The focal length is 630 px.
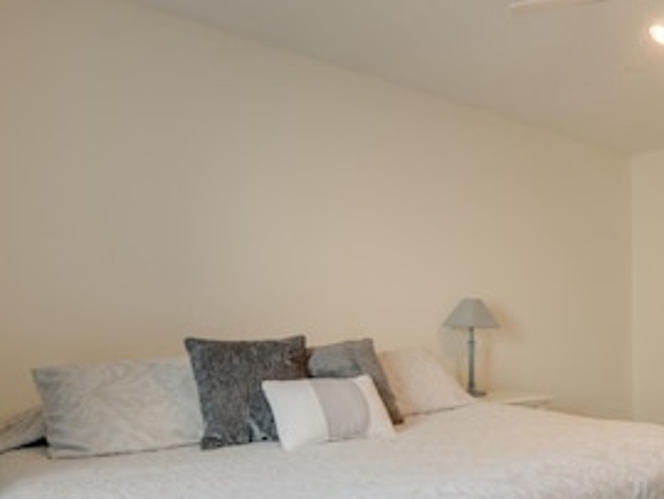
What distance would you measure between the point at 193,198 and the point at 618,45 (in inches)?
77.1

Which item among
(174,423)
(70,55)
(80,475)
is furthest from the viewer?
(70,55)

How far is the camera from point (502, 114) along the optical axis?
3839 mm

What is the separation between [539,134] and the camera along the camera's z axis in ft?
13.2

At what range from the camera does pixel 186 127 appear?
9.69 feet

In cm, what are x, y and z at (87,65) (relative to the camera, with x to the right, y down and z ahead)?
(-88, -67, 281)

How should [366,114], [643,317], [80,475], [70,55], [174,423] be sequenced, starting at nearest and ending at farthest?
[80,475], [174,423], [70,55], [366,114], [643,317]

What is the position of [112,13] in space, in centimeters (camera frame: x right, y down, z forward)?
(-80, -89, 288)

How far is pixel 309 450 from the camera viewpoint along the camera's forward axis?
6.53 ft

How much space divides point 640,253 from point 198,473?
374 centimetres

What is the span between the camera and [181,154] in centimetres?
293

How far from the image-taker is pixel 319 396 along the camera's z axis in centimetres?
219

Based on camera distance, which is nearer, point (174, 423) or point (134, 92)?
point (174, 423)

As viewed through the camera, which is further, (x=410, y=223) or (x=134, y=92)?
(x=410, y=223)

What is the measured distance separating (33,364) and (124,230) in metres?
0.60

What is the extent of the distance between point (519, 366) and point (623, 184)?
5.54 feet

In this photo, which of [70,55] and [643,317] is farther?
[643,317]

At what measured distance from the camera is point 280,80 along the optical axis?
10.4ft

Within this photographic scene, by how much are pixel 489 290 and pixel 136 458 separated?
230 centimetres

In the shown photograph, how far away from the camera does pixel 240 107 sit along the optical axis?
3.07 meters

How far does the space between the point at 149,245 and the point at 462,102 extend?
1904 millimetres

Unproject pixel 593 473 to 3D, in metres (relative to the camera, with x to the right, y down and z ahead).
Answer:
(0.65, 0.56, 1.43)

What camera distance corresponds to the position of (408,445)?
196cm
